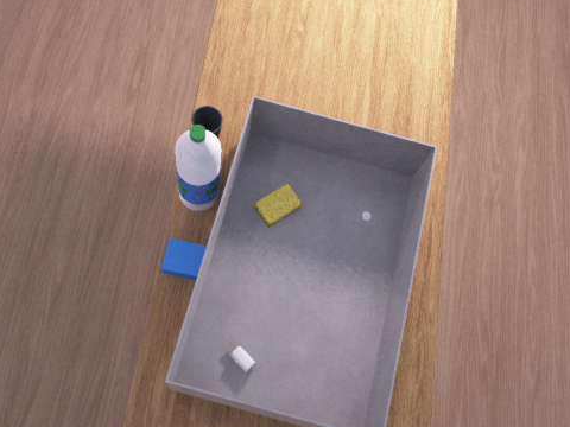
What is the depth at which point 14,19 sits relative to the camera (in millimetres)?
2520

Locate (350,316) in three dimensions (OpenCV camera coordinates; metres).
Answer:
(0.140, 0.218, 1.447)

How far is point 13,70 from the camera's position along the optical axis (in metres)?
2.451

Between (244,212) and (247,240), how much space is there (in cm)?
6.3

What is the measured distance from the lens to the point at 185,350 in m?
1.385

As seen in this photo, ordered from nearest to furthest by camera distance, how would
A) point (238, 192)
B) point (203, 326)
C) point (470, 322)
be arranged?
1. point (203, 326)
2. point (238, 192)
3. point (470, 322)

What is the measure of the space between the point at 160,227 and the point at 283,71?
90.5 centimetres

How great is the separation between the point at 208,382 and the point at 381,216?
526 mm

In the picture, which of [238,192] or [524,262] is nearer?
[238,192]

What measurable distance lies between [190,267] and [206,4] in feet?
5.099

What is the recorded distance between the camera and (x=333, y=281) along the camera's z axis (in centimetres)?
146.7

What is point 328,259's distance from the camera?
1482 millimetres

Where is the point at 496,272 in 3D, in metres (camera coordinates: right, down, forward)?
(0.747, 0.207, 2.407)

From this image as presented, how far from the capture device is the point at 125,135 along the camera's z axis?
2417mm

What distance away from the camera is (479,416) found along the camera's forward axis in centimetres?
223.8

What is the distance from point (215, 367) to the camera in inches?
54.38

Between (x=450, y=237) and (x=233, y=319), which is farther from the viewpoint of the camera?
(x=450, y=237)
